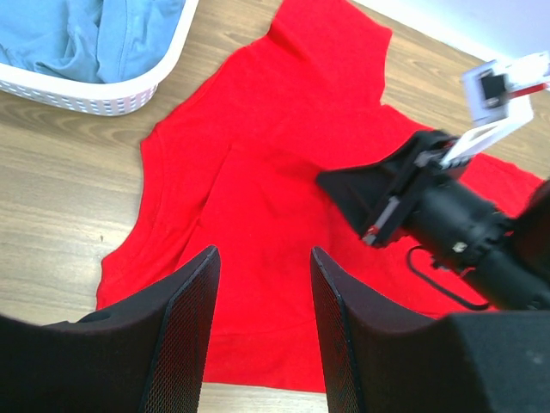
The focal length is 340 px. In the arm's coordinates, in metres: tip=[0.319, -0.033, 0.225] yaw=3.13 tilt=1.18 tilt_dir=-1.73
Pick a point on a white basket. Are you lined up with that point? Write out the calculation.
White basket: at (106, 99)
Going straight down, the gripper lands at: (201, 282)
Offset right in the image ≈ -0.095 m
Offset up in the image ≈ 0.134 m
Image right, in the arm's axes = (cos(yaw), sin(yaw)) = (cos(3.13), sin(3.13)) = (-1.000, 0.012)
Image up, in the arm's axes = (-sin(yaw), cos(yaw)) = (-0.012, -1.000)
Move = offset right × image right + offset up × image up = -0.095 × (-1.000, 0.012) + 0.134 × (-0.012, -1.000) = (0.093, -0.135) m
Target = tip + move = (0.319, -0.033) + (0.093, -0.135) = (0.412, -0.168) m
Distance to move = √(0.093² + (-0.135)²) = 0.164 m
Lined up (within 0.02 m)? 0.164 ≥ 0.02, so no
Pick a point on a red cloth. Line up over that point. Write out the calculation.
Red cloth: at (289, 111)
Going straight down, the gripper lands at: (201, 282)
Offset right in the image ≈ 0.093 m
Offset up in the image ≈ 0.209 m
Image right, in the arm's axes = (cos(yaw), sin(yaw)) = (cos(3.13), sin(3.13)) = (-1.000, 0.012)
Image up, in the arm's axes = (-sin(yaw), cos(yaw)) = (-0.012, -1.000)
Move = offset right × image right + offset up × image up = 0.093 × (-1.000, 0.012) + 0.209 × (-0.012, -1.000) = (-0.096, -0.208) m
Target = tip + move = (0.319, -0.033) + (-0.096, -0.208) = (0.223, -0.241) m
Distance to move = √((-0.096)² + (-0.208)²) = 0.229 m
Lined up to begin with (within 0.02 m)? 0.229 ≥ 0.02, so no
